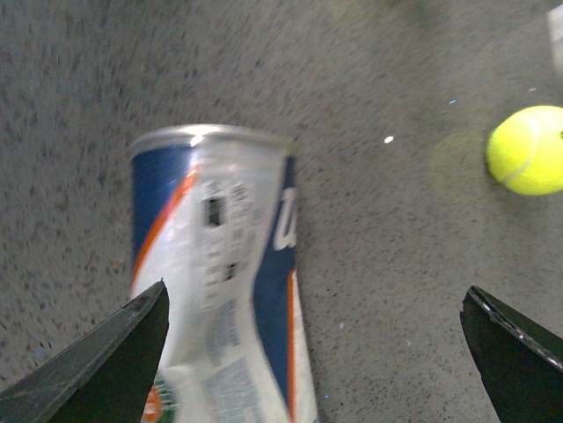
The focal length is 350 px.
- At what distance from the camera does point (491, 306) appear? Report lengths in centimetres. Leave out the unit.
= 8.8
- Estimate depth: point (543, 166). Report lengths in centimetres. Leave out the unit.
= 25.0
- Could you figure out which of point (420, 158) and point (132, 367) is farther away?
= point (420, 158)
- Depth estimate for point (84, 115), please. Report lengths in centimetres. Leave out the unit.
= 17.4
- Let me know the depth of point (142, 297). Report lengths in centimetres. Leave out the unit.
= 9.0
- Looking at this photo, what's the depth of point (175, 184)? Report lengths in centimetres. Leave out the unit.
= 12.9
- If you stretched a string from point (132, 367) straight to point (142, 297), how long would it be? Report lengths in centimetres. Leave out the unit.
= 1.7
- How far is it from point (84, 115) over to point (420, 158)? Report lengths in centimetres. Leave out the unit.
= 22.8
